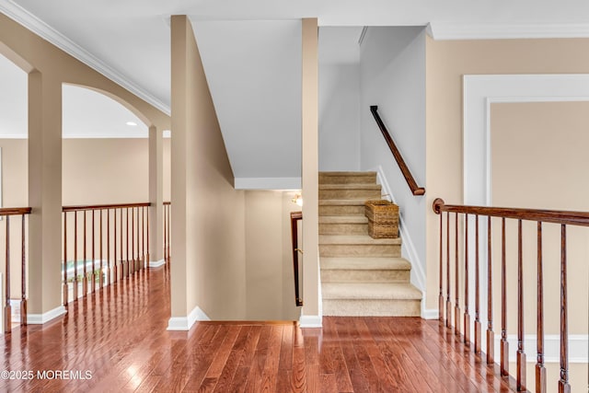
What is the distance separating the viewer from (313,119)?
2682 mm

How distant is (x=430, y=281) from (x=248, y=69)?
254cm

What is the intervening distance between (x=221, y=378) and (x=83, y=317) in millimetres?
1756

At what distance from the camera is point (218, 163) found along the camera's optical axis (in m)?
3.83

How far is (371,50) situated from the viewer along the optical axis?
436 centimetres

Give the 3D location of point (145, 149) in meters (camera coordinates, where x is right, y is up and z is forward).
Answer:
(-3.03, 0.96, 6.85)

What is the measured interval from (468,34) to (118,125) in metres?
5.75

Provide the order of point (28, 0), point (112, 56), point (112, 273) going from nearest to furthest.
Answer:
point (28, 0)
point (112, 56)
point (112, 273)

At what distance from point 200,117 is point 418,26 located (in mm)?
2067

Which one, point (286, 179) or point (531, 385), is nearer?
point (531, 385)

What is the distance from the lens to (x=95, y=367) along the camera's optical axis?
2.04 m

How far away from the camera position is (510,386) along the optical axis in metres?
1.79

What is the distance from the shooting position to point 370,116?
180 inches

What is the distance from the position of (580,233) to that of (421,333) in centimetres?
156

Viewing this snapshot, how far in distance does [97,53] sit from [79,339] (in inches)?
104

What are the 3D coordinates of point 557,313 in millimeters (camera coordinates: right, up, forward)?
(2128, -947, 2723)

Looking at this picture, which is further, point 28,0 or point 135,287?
point 135,287

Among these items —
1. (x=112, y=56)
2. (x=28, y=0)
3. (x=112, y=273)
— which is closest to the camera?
(x=28, y=0)

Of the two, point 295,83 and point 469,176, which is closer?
point 469,176

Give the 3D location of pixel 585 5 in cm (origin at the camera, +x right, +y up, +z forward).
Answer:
(215, 141, 248)

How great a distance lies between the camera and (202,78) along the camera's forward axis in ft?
10.4

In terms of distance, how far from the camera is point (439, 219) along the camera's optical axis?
9.14ft

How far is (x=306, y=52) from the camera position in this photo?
8.75 feet
